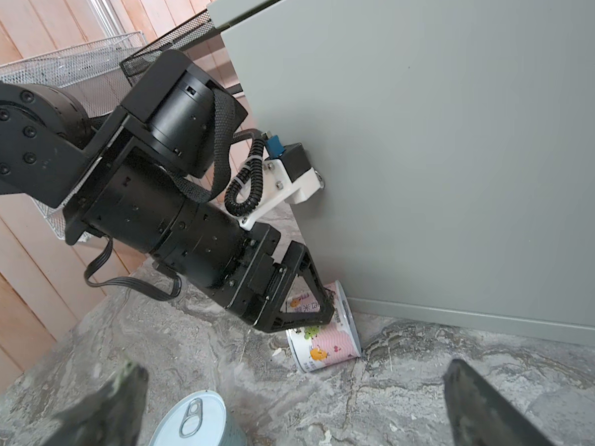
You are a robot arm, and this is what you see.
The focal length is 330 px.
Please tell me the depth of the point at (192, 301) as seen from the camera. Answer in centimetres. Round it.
58 centimetres

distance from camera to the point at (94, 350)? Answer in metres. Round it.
0.57 metres

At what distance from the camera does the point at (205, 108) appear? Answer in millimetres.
207 millimetres

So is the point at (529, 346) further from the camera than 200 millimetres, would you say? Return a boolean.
true

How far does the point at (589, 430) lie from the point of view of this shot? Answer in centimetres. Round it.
26 centimetres

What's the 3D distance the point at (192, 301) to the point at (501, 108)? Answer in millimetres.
516 millimetres

